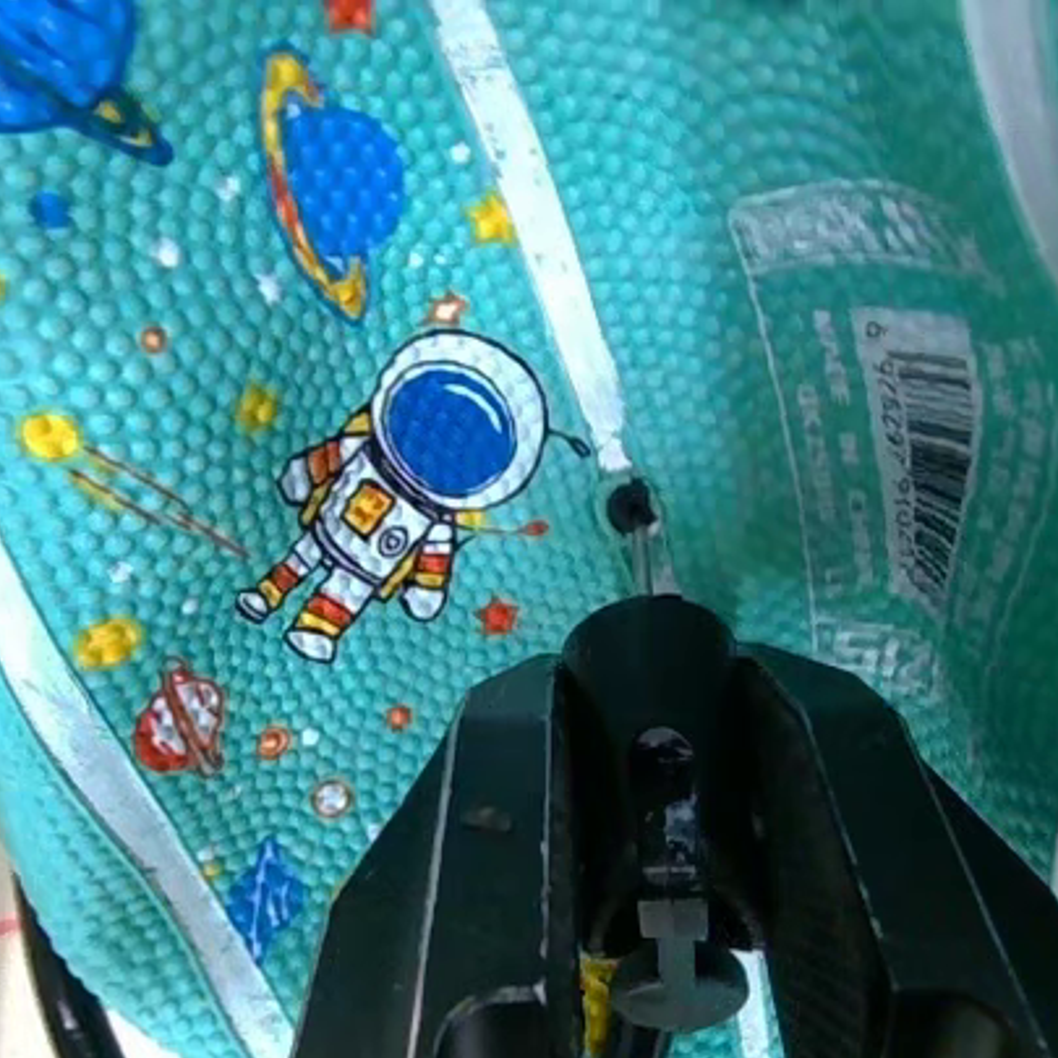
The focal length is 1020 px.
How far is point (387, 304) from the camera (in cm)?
10.2
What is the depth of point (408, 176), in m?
0.096
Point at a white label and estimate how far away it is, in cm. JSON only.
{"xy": [918, 361], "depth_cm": 9.1}
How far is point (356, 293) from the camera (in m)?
0.099
